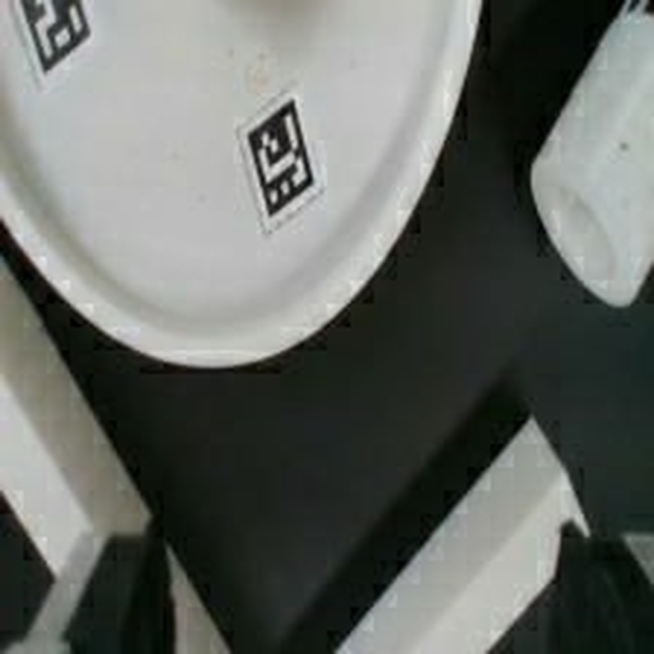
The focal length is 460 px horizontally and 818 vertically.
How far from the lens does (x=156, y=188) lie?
183mm

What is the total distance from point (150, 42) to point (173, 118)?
1.7 centimetres

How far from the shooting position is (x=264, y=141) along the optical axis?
18.2 centimetres

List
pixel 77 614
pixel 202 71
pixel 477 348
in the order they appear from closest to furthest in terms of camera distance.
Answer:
pixel 77 614, pixel 202 71, pixel 477 348

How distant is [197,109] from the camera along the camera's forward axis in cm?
17.9

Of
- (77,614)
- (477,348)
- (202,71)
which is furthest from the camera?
(477,348)

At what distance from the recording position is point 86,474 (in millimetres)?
185

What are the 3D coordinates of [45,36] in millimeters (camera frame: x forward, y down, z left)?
(171, -60, 106)

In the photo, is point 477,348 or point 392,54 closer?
point 392,54

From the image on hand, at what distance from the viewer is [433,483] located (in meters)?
0.211

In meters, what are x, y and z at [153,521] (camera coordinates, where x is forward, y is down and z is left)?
(0.207, 0.050, 0.080)

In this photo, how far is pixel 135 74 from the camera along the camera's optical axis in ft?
0.577

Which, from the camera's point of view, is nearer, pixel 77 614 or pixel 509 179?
pixel 77 614

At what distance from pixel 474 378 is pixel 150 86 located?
0.490 ft

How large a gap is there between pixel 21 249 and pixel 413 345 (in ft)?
0.537

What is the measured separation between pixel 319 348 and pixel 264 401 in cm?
2.8

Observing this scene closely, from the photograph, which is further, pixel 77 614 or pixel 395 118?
pixel 395 118

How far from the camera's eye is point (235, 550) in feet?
0.696

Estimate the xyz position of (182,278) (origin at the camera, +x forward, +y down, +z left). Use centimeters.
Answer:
(19.0, -1.0, 6.1)

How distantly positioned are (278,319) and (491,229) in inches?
3.59

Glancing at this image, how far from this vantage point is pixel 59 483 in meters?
0.178

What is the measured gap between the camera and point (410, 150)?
18.3cm
